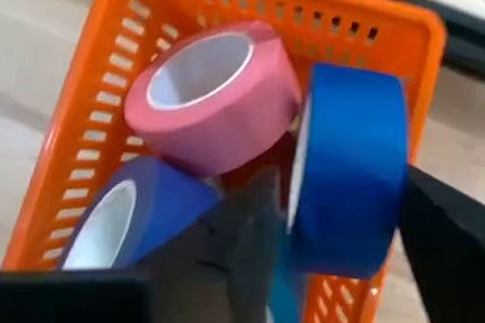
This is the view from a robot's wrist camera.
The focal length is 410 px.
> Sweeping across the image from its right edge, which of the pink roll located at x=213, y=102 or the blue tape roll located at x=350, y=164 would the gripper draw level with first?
the blue tape roll
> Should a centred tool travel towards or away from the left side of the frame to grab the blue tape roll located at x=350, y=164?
away from
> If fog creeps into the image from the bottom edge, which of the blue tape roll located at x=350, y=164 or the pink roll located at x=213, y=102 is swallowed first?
the blue tape roll
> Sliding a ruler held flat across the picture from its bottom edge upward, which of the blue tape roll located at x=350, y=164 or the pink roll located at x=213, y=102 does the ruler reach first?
the blue tape roll
